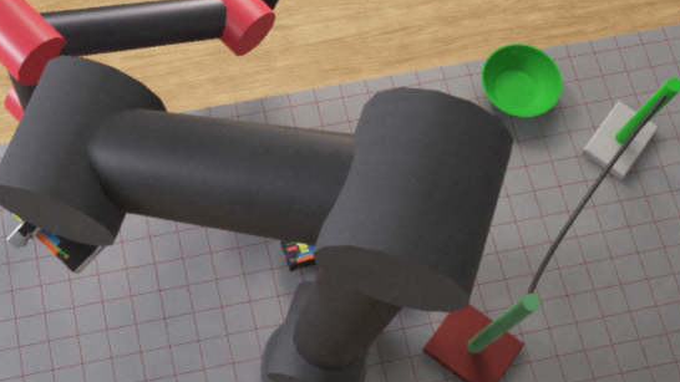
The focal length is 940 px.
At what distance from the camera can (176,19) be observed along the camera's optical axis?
43.08 inches

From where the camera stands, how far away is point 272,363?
1.11 metres

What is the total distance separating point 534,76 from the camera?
149.2 centimetres

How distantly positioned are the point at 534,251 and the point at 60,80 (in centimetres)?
85.7

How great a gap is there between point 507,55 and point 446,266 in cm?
94.7

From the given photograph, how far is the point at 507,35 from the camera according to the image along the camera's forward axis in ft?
8.58

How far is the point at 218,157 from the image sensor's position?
666 millimetres

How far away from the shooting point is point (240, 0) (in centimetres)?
113.1

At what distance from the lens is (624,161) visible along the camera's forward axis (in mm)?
1449

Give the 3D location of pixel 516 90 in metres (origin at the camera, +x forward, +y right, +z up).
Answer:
(1.484, 0.269, 0.155)

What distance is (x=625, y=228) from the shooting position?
1428 millimetres

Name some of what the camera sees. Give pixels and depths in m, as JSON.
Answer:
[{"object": "bowl", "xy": [521, 80], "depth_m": 1.491}]

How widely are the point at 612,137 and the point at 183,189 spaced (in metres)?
0.94

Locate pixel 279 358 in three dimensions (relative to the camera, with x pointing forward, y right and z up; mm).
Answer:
(1094, -70, -196)
